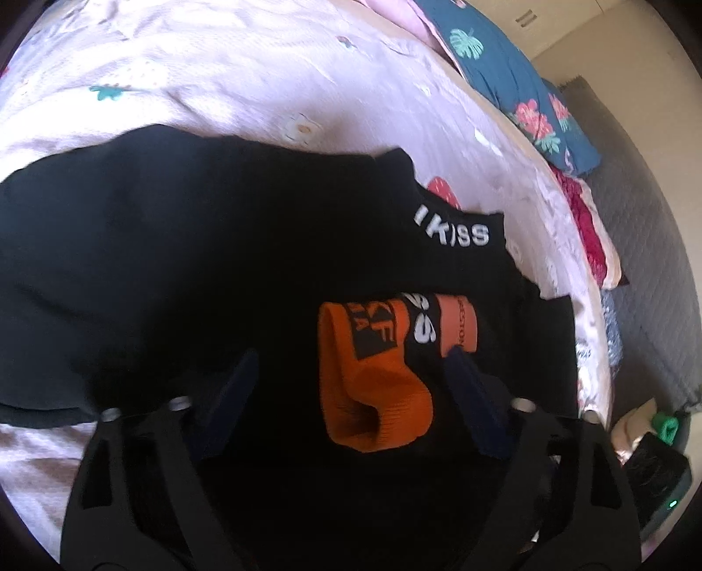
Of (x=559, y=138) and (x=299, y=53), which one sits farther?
(x=559, y=138)

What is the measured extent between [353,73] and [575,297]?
0.585m

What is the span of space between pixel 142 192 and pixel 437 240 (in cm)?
20.4

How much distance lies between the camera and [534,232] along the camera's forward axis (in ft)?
1.219

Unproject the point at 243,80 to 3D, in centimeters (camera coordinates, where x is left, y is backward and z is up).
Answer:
(8.8, -16.3, 16.2)

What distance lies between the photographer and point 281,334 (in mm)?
123

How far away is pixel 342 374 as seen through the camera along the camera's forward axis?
0.121m

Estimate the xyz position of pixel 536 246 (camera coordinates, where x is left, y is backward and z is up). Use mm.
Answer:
(-304, -363, 54)

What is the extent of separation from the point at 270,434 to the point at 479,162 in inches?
15.88

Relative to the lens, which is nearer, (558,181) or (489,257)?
(489,257)

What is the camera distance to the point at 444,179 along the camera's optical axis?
0.861 feet

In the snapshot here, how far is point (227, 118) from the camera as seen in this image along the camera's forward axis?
147 millimetres

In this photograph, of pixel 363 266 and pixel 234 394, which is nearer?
pixel 234 394

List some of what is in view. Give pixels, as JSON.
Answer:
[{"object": "orange cuff", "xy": [373, 386]}]

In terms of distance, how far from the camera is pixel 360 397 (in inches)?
4.54

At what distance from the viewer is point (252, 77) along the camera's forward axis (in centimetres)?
16.9

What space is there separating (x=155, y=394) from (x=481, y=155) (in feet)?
1.480

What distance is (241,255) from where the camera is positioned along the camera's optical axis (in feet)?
0.394
